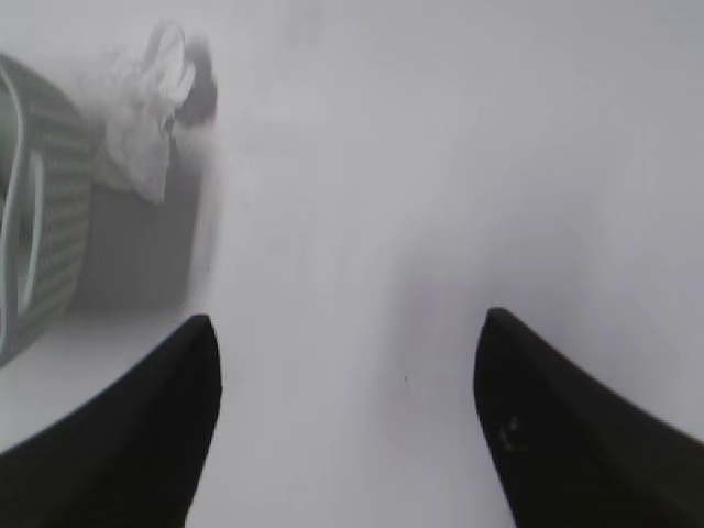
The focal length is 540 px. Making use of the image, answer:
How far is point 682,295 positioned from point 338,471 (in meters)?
0.25

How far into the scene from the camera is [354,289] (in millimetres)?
337

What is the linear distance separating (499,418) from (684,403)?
31.3 centimetres

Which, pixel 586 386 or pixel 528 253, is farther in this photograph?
pixel 528 253

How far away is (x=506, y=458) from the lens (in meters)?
0.10

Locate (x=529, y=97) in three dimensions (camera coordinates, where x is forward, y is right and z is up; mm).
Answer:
(334, 108, 90)

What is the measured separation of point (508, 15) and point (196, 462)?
31.4 cm

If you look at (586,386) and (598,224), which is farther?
(598,224)

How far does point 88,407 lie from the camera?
3.28 inches

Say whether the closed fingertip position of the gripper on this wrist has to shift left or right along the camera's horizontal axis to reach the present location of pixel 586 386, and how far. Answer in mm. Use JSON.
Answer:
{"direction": "right", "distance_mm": 38}

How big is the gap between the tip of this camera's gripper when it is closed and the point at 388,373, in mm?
228

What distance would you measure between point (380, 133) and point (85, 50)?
0.592 feet

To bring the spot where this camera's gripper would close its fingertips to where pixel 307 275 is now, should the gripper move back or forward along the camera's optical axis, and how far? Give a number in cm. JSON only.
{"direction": "forward", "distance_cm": 21.4}

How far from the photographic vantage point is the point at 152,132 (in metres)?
0.31

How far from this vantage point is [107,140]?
31.6 centimetres

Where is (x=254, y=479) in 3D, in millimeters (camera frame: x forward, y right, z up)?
(344, -63, -149)

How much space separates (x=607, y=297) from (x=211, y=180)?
25.8 centimetres

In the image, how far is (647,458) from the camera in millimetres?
67

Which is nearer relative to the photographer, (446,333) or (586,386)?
(586,386)

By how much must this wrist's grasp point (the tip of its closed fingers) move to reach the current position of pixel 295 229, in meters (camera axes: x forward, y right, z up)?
(0.212, -0.035, 0.035)

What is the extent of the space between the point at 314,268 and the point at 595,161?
18.8 centimetres

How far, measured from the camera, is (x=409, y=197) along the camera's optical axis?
33.4cm

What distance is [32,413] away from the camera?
33.2 centimetres

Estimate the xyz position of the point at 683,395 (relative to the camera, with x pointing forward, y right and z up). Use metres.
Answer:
(0.349, 0.211, -0.097)

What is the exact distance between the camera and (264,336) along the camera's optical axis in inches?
13.27
